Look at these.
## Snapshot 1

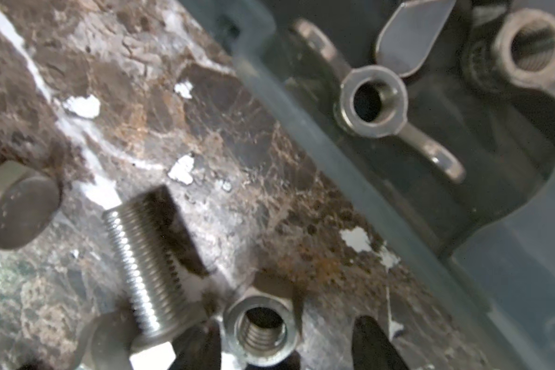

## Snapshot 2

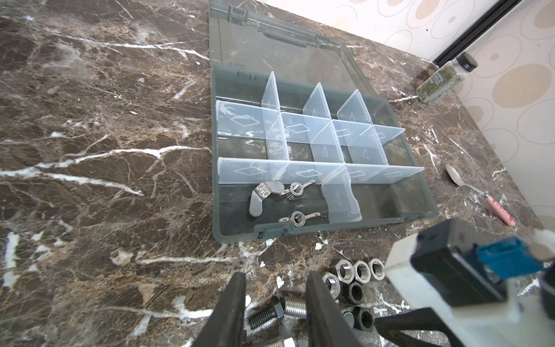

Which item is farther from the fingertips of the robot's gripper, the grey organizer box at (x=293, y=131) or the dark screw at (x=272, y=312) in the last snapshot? The grey organizer box
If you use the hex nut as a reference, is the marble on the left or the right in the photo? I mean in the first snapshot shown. Left
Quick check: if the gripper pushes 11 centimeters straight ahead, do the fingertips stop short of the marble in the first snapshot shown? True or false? False
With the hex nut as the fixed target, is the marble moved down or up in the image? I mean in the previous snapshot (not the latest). Down
